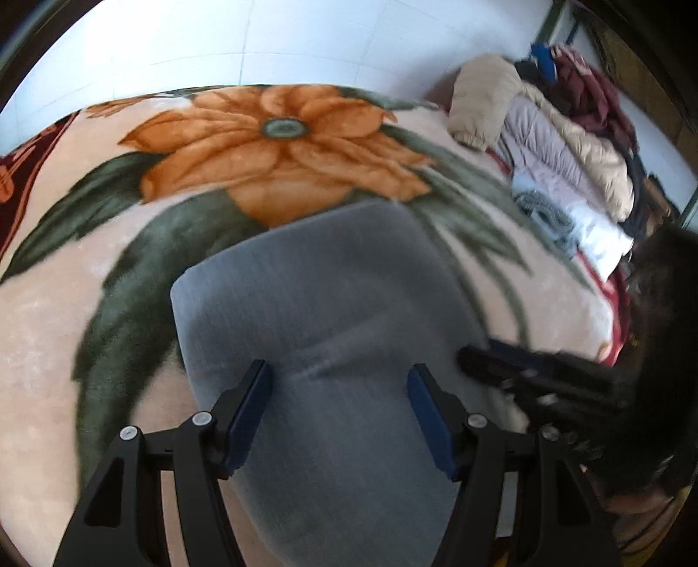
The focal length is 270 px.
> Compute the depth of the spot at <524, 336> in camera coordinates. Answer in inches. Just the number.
8.2
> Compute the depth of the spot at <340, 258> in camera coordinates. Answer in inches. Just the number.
5.7
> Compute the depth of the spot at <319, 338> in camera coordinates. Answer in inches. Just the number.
5.1
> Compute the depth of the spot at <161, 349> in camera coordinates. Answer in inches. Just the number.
5.2
